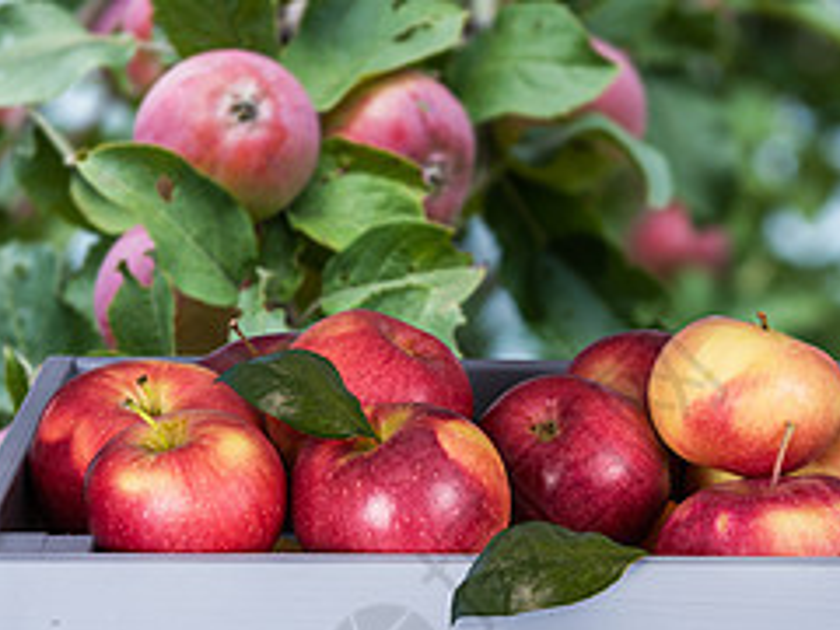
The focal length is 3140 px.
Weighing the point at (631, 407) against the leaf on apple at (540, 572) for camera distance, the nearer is the leaf on apple at (540, 572).
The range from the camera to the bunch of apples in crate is 108.6 centimeters.
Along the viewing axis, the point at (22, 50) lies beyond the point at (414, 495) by 33.7 centimeters.
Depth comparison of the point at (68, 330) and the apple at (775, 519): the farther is the point at (68, 330).
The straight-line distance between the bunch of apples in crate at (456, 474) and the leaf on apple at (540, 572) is 8.3 centimeters.
